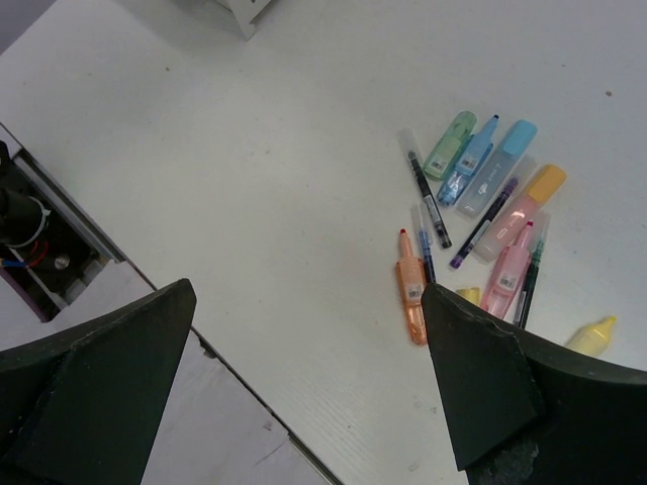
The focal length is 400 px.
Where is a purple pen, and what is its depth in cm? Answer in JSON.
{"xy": [527, 166], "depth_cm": 41.0}
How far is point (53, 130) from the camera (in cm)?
53.7
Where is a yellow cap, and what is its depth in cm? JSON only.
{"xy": [551, 176], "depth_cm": 39.0}
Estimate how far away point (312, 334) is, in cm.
40.6
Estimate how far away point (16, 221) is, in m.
0.445
